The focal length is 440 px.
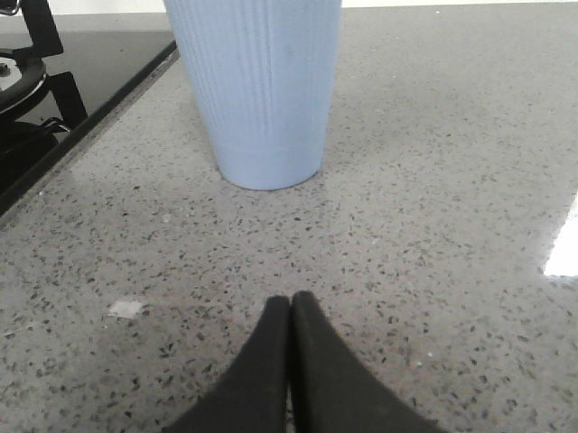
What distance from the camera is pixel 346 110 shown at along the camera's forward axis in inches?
11.63

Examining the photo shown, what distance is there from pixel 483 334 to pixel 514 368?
0.014 meters

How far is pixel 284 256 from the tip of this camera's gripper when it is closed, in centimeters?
6.8

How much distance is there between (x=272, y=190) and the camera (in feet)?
0.736

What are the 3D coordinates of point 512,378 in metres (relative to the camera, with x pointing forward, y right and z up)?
(0.137, 0.068, -0.053)

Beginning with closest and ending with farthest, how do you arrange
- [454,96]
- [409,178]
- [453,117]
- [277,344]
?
[277,344]
[409,178]
[453,117]
[454,96]

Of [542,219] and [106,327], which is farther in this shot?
[542,219]

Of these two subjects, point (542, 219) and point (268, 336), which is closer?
point (268, 336)

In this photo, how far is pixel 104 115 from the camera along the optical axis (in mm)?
303

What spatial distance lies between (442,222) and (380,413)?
0.479 feet

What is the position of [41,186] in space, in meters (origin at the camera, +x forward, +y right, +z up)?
(0.236, -0.132, 0.011)

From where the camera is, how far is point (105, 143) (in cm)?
27.0

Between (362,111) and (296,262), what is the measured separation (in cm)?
14.8

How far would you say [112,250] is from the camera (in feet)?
0.629

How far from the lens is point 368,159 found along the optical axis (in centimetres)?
24.5

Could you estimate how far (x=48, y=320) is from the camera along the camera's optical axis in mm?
162

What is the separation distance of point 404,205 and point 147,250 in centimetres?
11.8

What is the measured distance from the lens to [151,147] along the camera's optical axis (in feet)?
0.869

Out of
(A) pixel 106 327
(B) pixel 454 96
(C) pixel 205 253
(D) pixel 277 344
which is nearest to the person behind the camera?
(D) pixel 277 344

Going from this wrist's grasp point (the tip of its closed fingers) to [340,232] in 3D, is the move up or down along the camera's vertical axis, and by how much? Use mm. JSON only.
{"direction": "up", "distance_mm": 21}

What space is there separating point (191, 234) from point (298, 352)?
120mm

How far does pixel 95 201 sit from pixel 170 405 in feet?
0.406

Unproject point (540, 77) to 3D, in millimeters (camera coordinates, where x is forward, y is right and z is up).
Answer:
(327, 182, 95)

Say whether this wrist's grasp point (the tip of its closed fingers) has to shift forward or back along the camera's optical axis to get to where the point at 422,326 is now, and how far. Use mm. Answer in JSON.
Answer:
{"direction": "forward", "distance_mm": 37}

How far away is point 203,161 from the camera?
9.81 inches

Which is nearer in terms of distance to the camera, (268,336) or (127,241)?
(268,336)

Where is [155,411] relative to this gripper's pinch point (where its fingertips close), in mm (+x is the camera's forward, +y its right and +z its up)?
(16, -42, -29)
